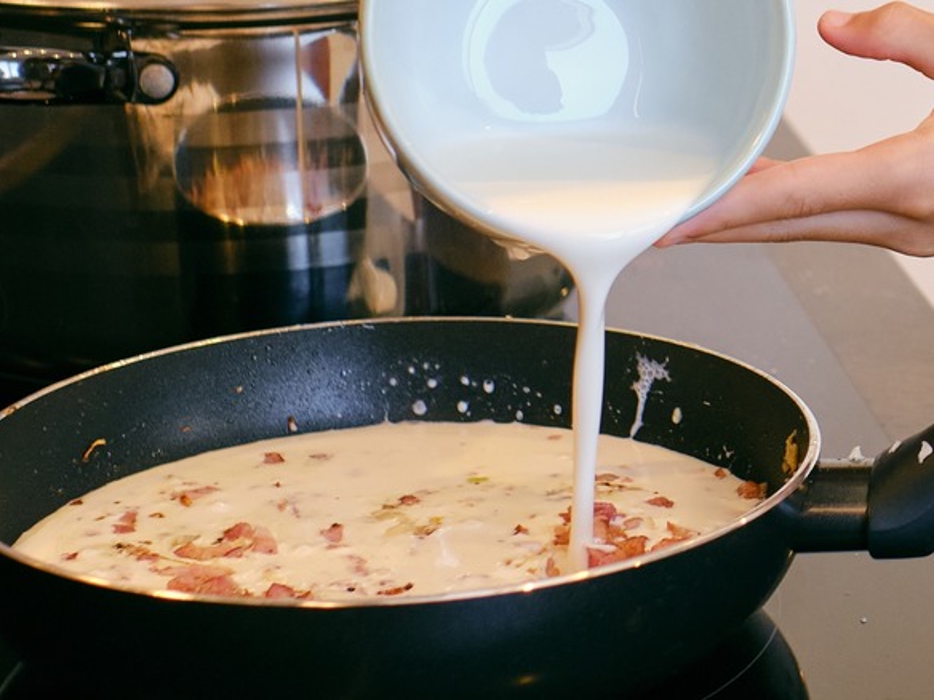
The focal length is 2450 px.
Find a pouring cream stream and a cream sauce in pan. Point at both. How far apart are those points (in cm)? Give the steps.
Pouring cream stream: at (578, 237), depth ≈ 75.7 cm
Cream sauce in pan: at (379, 512), depth ≈ 82.9 cm
Gap in the image plane ≈ 10.7 cm
Depth gap = 82.9 - 75.7 = 7.2 cm
Straight-line distance = √(gap in the image plane² + depth gap²) = √(10.7² + 7.2²) = 12.9 cm
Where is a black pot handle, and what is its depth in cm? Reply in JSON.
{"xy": [2, 72], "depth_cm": 82.4}
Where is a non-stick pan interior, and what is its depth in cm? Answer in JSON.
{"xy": [363, 395], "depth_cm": 90.8}
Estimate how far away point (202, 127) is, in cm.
85.6
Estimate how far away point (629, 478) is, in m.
0.86
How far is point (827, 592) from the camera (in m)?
0.78
